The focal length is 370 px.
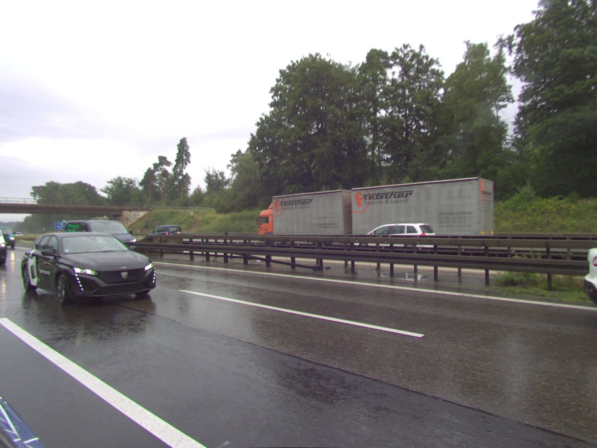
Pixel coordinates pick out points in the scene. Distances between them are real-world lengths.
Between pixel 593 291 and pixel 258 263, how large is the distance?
1247 cm

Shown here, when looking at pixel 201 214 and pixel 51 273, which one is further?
pixel 201 214

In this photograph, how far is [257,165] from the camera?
71879 mm

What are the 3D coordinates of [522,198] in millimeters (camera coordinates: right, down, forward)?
(11428, -1294, 19096)

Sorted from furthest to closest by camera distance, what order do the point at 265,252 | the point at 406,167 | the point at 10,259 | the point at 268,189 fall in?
the point at 268,189 > the point at 406,167 > the point at 10,259 > the point at 265,252

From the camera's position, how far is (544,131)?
38.3 meters

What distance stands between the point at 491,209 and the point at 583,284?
1586 cm

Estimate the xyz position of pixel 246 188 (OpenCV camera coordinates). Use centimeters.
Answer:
(-1052, -694, 7458)

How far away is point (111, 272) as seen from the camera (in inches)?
305

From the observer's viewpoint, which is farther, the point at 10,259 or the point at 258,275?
the point at 10,259

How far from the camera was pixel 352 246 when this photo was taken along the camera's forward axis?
45.4 feet

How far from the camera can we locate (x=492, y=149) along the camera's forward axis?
41120 millimetres

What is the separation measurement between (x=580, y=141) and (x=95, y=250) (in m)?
46.6

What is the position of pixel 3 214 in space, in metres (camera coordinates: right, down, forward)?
(-53.72, -1.72, 67.47)

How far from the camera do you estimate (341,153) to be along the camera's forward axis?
5316 centimetres

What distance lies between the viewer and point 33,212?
70512 millimetres

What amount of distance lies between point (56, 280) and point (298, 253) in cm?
746

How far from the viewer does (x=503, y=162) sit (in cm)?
4083

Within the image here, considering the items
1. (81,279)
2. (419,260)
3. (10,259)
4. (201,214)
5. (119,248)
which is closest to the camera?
(81,279)

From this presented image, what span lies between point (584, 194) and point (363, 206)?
26.4 meters

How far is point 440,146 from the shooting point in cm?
4776

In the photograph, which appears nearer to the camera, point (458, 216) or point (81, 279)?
point (81, 279)

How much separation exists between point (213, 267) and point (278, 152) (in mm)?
46960
